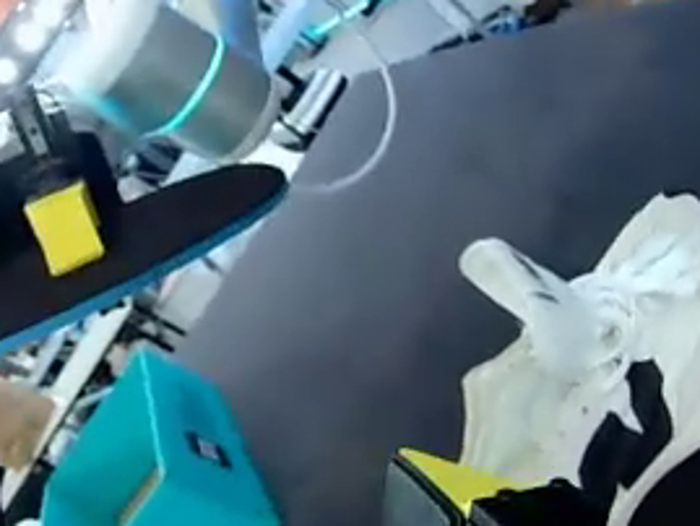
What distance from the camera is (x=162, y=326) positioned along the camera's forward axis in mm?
2398

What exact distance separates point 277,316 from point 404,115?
14.33 inches

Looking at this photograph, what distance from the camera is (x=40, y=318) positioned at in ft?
0.514

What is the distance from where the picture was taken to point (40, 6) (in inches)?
201.35

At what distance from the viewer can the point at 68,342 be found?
2.834 m

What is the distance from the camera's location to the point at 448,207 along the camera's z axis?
0.612m

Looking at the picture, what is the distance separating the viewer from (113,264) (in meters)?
0.179

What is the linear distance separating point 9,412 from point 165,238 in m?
2.218

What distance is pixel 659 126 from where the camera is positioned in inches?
16.00

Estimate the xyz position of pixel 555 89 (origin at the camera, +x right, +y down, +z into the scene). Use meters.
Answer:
(0.233, -0.180, 0.551)

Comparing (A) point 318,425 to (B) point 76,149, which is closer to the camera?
(B) point 76,149

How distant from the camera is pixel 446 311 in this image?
52.1 cm

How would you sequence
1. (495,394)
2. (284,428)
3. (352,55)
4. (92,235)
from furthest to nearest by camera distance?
(352,55), (284,428), (495,394), (92,235)

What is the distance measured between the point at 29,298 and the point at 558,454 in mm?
231

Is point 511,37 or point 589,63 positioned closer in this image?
point 589,63

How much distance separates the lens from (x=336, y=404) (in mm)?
568

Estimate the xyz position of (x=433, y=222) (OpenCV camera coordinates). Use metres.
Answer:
(0.096, -0.044, 0.620)

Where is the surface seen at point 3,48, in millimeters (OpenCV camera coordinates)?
(-3801, -2510, 5011)

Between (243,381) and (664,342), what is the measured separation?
0.614m

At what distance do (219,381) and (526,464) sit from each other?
0.622 m

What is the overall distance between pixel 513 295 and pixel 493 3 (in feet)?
7.124

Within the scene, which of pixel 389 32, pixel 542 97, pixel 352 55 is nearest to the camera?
pixel 542 97
